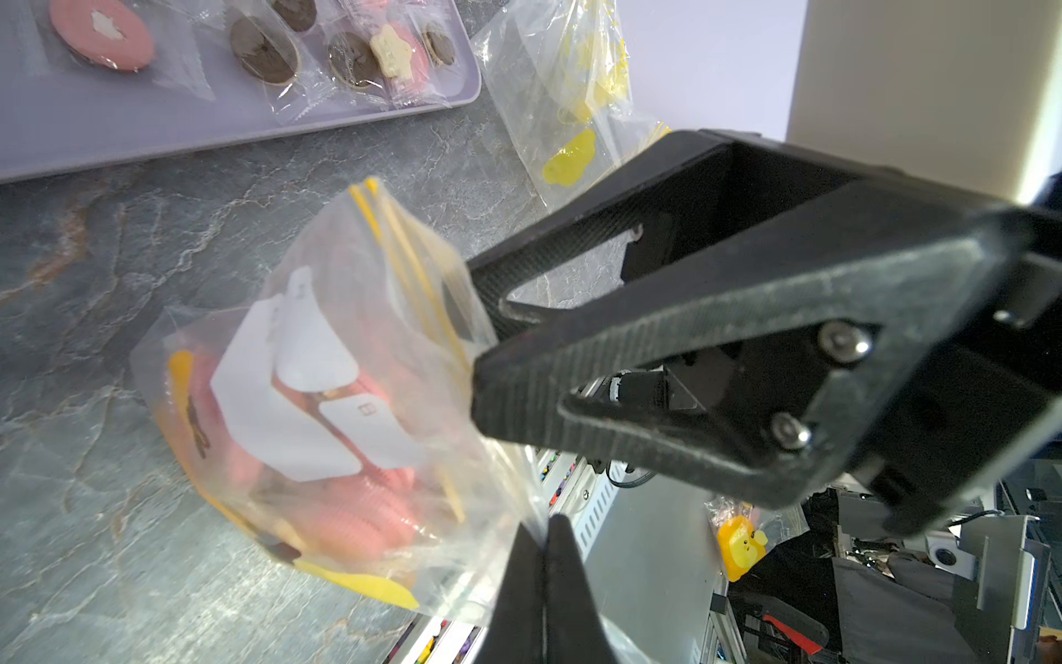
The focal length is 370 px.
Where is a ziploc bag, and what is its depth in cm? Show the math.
Location: (551, 51)
Edge pixels: (502, 118), (627, 65)
Size in pixels = sqrt((627 - 502)**2 + (118 - 65)**2) = 136 px
True size ~ 13.4 cm
Depth = focal length * true size / size in pixels = 370 * 13.4 / 136 = 36.5 cm
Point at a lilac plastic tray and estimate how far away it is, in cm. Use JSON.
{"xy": [105, 132], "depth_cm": 16.6}
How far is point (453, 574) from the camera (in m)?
0.09
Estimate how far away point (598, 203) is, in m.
0.08
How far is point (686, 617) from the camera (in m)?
0.58
